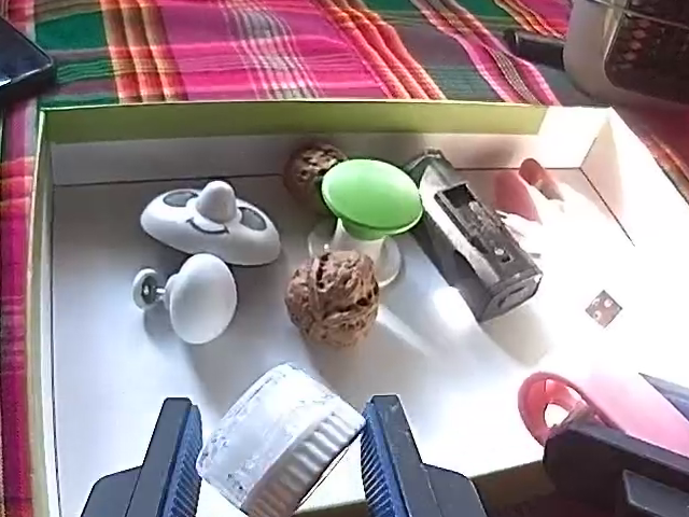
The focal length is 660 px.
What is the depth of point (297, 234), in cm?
23.7
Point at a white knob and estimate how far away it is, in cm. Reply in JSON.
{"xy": [200, 297], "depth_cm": 18.6}
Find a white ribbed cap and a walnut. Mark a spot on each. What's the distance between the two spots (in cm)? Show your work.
White ribbed cap: at (276, 453), depth ≈ 10.3 cm
Walnut: at (332, 301), depth ≈ 18.9 cm
Difference across the image ≈ 2.4 cm
Depth difference = 18.9 - 10.3 = 8.6 cm
Distance = √(difference across the image² + depth difference²) = √(2.4² + 8.6²) = 8.9 cm
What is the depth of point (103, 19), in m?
0.32
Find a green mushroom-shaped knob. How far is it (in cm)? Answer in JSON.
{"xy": [373, 195], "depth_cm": 21.2}
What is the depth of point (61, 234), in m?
0.22
